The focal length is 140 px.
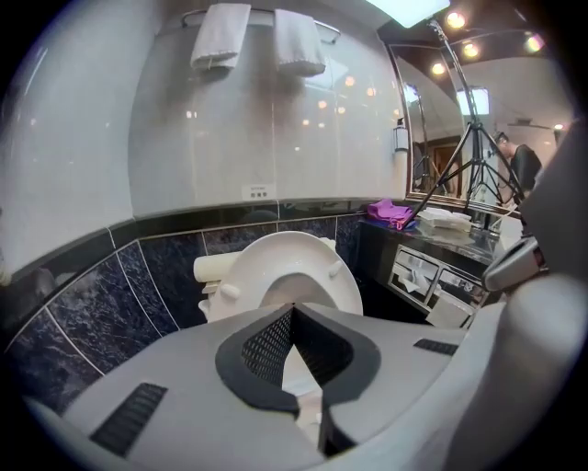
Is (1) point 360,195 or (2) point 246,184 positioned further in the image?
(1) point 360,195

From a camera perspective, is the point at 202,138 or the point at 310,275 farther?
the point at 202,138

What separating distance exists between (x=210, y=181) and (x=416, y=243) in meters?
0.628

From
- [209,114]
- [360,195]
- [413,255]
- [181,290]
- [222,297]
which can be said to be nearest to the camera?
[222,297]

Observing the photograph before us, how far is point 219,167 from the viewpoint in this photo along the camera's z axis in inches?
13.42

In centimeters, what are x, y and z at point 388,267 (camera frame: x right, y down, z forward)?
(35.9, 12.5, 44.5)

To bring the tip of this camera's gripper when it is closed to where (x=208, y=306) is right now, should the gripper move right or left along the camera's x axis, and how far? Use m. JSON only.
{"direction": "left", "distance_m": 0.233}

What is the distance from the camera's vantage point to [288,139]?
0.375m

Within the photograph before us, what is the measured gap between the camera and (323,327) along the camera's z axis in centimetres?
6.5

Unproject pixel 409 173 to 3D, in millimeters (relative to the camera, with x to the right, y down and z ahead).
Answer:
(634, -322, 577)

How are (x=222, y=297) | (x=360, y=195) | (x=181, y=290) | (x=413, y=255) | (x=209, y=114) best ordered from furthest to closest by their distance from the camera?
(x=360, y=195), (x=181, y=290), (x=413, y=255), (x=209, y=114), (x=222, y=297)

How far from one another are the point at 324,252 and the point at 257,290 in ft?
0.482

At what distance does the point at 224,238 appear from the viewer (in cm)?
40.1

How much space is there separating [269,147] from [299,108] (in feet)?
0.572

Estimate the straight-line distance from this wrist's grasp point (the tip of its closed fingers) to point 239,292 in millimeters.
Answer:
157

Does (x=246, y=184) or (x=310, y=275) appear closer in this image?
(x=310, y=275)

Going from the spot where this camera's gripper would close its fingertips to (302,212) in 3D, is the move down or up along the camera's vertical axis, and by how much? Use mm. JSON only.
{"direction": "up", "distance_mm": 122}

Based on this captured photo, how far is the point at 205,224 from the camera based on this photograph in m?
0.369

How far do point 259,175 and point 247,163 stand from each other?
0.048 metres

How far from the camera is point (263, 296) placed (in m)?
0.218

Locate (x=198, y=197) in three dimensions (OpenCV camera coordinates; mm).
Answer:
(-260, -102, 345)

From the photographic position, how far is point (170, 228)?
33.7 centimetres

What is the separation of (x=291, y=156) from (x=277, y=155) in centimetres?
4.3

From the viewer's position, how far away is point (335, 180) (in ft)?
1.527

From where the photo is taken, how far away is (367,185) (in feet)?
1.699

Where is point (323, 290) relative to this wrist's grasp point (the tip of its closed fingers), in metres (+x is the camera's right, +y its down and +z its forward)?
(0.054, 0.054, 0.137)

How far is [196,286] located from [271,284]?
361mm
